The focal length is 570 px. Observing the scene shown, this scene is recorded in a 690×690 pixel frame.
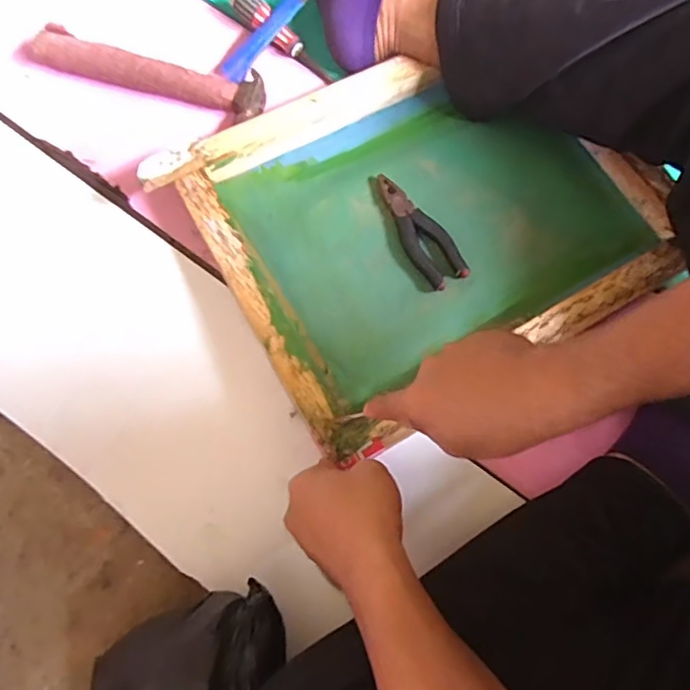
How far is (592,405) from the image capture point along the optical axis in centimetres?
35.1

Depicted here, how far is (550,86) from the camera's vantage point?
21.40 inches

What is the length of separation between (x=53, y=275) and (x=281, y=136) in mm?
282

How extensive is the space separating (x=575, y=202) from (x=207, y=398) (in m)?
0.446

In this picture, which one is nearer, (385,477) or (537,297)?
(385,477)

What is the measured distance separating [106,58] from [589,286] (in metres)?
0.569

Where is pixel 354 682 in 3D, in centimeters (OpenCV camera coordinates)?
(0.6, 20.0, 33.7)

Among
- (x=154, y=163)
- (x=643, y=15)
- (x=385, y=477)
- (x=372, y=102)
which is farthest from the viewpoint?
(x=372, y=102)

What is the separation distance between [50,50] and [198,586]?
0.583m

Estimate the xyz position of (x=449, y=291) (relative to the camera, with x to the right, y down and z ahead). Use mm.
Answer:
(108, -56, 589)

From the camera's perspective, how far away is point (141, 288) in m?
0.584

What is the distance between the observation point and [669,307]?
13.36 inches

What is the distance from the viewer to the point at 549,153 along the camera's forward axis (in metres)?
0.643

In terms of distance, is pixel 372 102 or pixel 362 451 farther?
pixel 372 102

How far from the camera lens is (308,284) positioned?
585 mm

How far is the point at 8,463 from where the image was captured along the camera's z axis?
53.3 centimetres

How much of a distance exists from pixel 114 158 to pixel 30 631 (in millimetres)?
496

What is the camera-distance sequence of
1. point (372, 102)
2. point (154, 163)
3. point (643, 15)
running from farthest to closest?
1. point (372, 102)
2. point (154, 163)
3. point (643, 15)

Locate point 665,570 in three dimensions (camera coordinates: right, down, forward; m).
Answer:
(0.255, 0.179, 0.452)

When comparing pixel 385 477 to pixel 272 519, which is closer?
pixel 385 477

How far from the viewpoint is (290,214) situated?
0.602 m

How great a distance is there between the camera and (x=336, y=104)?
0.631 meters

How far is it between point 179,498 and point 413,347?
10.41 inches
